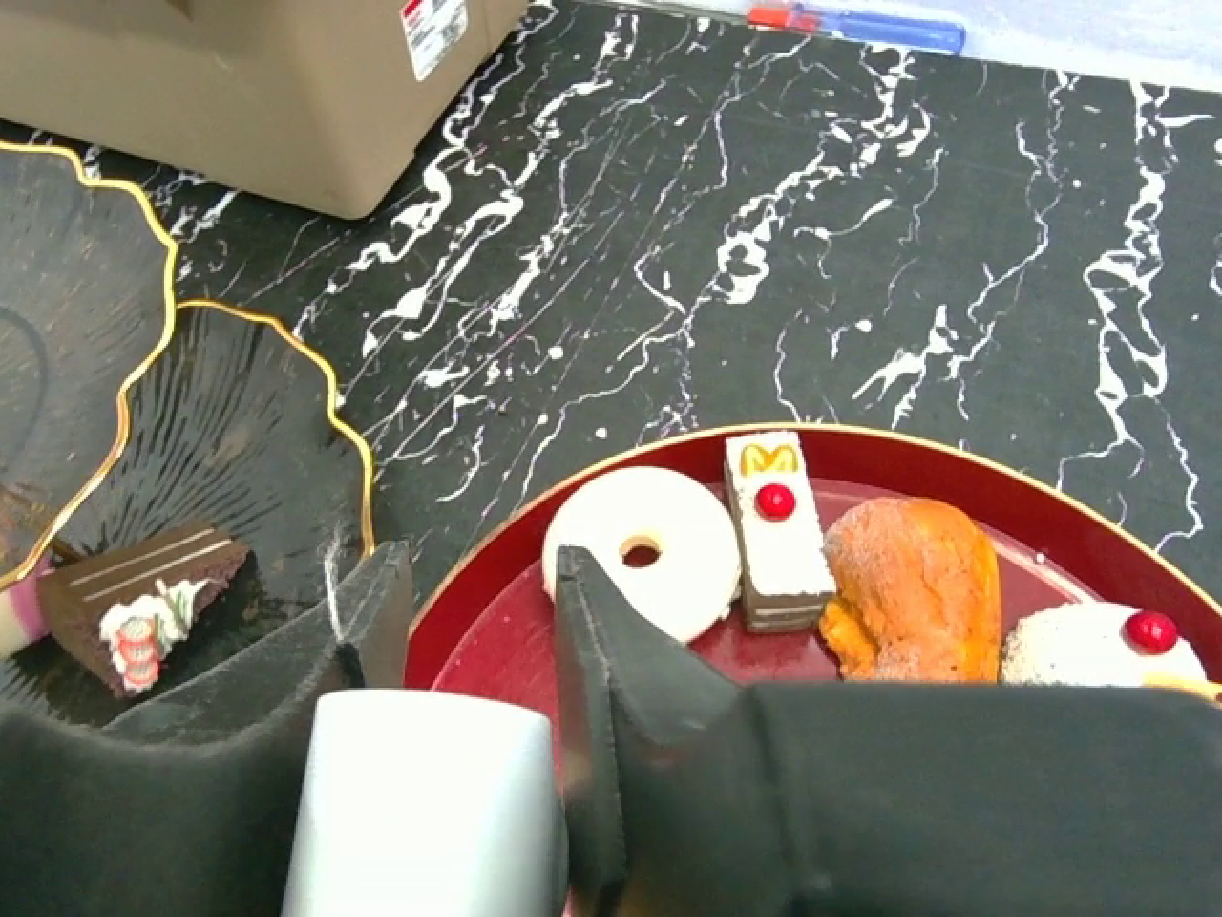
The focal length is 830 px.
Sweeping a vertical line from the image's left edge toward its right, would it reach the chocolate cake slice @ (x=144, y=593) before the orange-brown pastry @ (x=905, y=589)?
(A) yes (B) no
A

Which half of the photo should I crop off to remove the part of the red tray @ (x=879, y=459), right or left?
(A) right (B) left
A

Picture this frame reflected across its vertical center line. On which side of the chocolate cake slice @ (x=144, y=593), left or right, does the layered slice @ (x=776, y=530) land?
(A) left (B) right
A

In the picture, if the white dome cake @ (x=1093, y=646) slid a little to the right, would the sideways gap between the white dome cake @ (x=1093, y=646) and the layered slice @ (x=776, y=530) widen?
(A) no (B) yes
B

